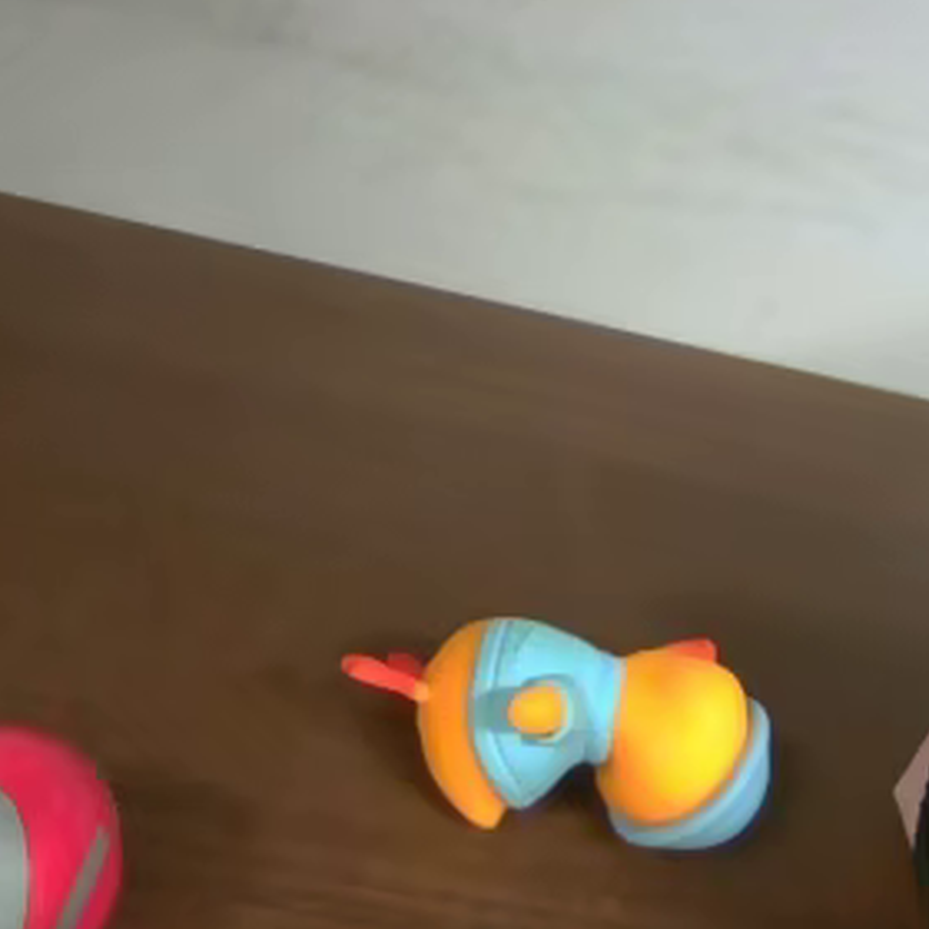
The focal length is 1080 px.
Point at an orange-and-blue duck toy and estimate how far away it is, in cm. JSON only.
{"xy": [535, 705], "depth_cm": 28.2}
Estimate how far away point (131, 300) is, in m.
0.55
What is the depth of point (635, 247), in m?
0.60
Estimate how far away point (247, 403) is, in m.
0.48
